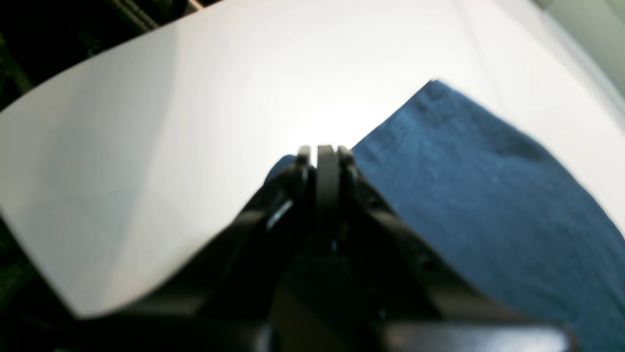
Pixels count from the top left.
Given pixel (516,219) and pixel (83,241), the farther one from the lens is pixel (516,219).
The scene depth at pixel (326,132) is 27.6 centimetres.
Measured from the camera, pixel (394,147) is 29.0 centimetres away.
The scene depth at pixel (517,162) is 33.4 centimetres.
